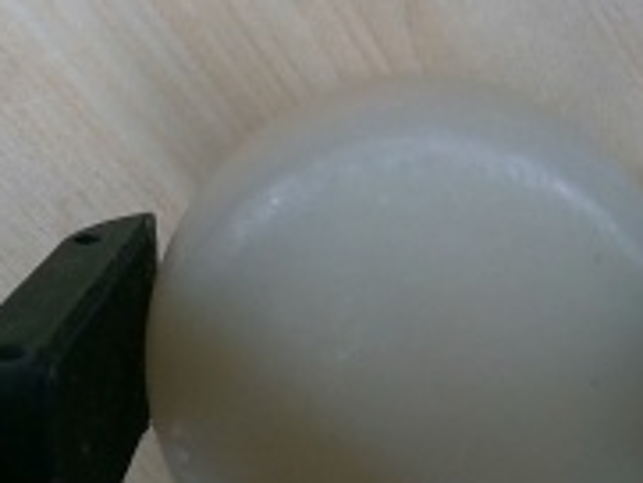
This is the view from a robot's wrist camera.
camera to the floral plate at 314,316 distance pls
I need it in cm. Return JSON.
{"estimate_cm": null}
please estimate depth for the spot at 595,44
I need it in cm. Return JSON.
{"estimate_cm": 13.3}
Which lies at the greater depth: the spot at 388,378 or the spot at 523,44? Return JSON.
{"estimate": "spot at 523,44"}
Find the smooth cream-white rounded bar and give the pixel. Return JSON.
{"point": [424, 353]}
